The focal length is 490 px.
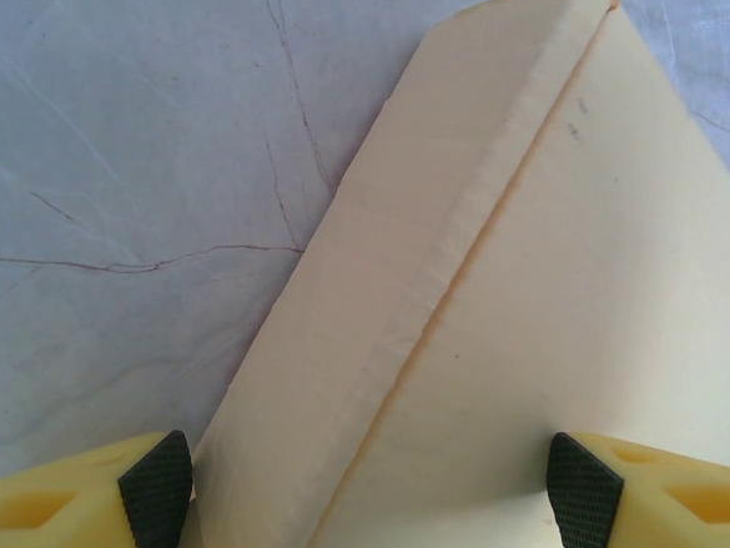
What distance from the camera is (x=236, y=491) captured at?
7.8 cm

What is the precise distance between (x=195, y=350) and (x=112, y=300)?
0.02 m

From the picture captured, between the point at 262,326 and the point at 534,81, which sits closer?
the point at 534,81

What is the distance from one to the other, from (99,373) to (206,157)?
44 mm

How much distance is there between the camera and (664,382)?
0.338ft

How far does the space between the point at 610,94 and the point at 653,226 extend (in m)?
0.03

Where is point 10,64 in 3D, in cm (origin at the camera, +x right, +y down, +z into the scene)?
(-5.2, -3.1, 7.1)

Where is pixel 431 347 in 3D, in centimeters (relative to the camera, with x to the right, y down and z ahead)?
(0.9, 1.1, 7.0)

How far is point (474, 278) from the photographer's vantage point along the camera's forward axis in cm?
7.1

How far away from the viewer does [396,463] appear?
2.84 inches

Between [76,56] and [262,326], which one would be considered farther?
[262,326]

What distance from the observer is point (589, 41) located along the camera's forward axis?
2.82 inches

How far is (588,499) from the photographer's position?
78mm

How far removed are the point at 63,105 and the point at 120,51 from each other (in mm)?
12

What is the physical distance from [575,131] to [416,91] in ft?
0.10

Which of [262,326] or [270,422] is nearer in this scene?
[270,422]

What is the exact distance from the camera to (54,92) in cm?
7.4

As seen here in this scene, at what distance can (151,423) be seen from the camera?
3.73 inches

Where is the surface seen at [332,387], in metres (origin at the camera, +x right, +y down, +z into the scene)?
(-0.005, 0.016, 0.071)

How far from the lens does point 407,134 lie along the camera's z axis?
0.09 metres
